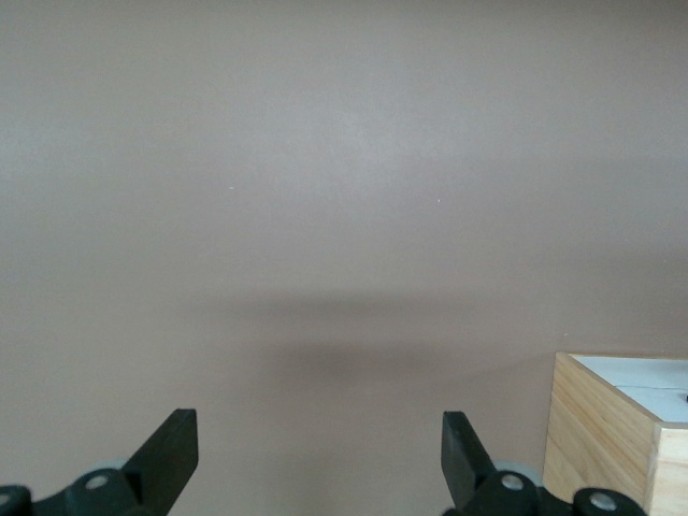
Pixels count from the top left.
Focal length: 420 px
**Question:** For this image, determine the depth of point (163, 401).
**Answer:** In this image, the depth of point (163, 401) is roughly 598mm.

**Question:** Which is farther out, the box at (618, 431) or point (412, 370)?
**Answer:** Of the box at (618, 431) and point (412, 370), the one farther from the camera is point (412, 370).

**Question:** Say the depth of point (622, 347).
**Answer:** As far as I can tell, point (622, 347) is 573mm from the camera.

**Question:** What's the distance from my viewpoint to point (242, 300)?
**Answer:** The estimated depth of point (242, 300) from the camera is 576mm.

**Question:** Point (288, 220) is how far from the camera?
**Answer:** The z-distance from the camera to point (288, 220) is 558mm.

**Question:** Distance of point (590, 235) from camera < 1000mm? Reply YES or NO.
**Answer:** YES

